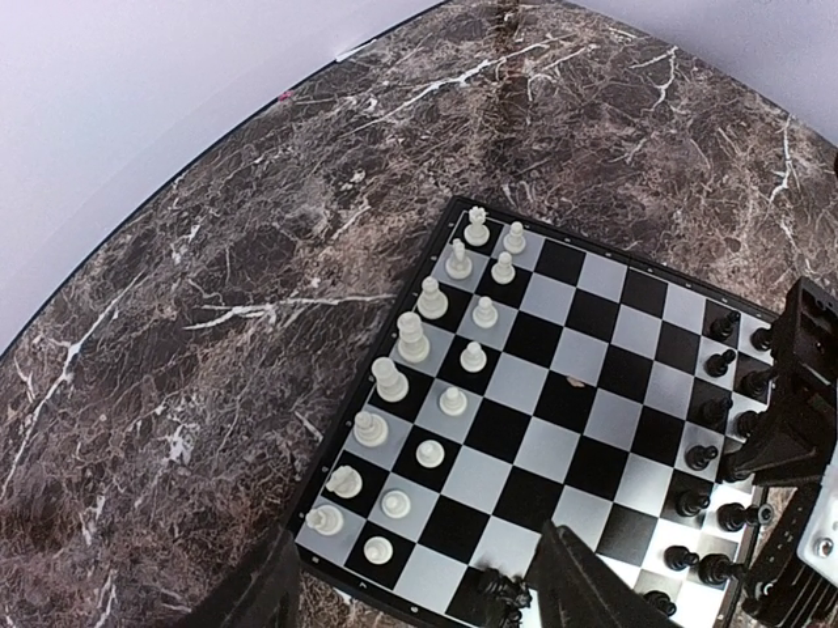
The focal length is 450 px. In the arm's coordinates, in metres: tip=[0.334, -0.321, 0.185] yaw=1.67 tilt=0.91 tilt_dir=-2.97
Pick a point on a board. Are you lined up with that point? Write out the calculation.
Board: at (542, 448)
Spot straight below the gripper: (441, 544)
Error right in the image ≈ 0.060 m
Error up in the image ≈ 0.052 m
Image right, in the arm's axes = (cos(yaw), sin(yaw)) = (cos(1.67), sin(1.67)) = (-0.099, 0.995)
Image up, in the arm's axes = (-sin(yaw), cos(yaw)) = (-0.995, -0.099)
Move = error right × image right + error up × image up = 0.060 × (-0.099, 0.995) + 0.052 × (-0.995, -0.099) = (-0.058, 0.055) m
New position = tip + move = (0.334, -0.321) + (-0.058, 0.055) = (0.276, -0.266) m
Length of the move = √((-0.058)² + 0.055²) = 0.080 m
Lined up (within 0.02 m)? 0.080 ≥ 0.02, so no
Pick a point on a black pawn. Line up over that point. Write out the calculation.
Black pawn: at (716, 365)
Spot straight below the gripper: (441, 544)
Error right in the image ≈ 0.186 m
Error up in the image ≈ 0.090 m
Image right, in the arm's axes = (cos(yaw), sin(yaw)) = (cos(1.67), sin(1.67)) = (-0.099, 0.995)
Image up, in the arm's axes = (-sin(yaw), cos(yaw)) = (-0.995, -0.099)
Move = error right × image right + error up × image up = 0.186 × (-0.099, 0.995) + 0.090 × (-0.995, -0.099) = (-0.108, 0.176) m
New position = tip + move = (0.334, -0.321) + (-0.108, 0.176) = (0.226, -0.145) m
Length of the move = √((-0.108)² + 0.176²) = 0.206 m
Lined up to begin with (within 0.02 m)? 0.206 ≥ 0.02, so no
